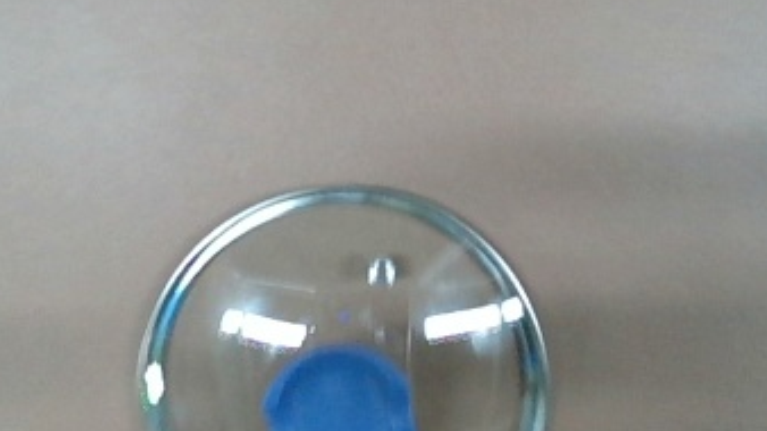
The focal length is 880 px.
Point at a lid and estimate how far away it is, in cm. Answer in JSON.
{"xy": [343, 364], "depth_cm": 32.6}
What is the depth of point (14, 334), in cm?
37.8
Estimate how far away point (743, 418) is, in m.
0.384
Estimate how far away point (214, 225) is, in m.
0.376
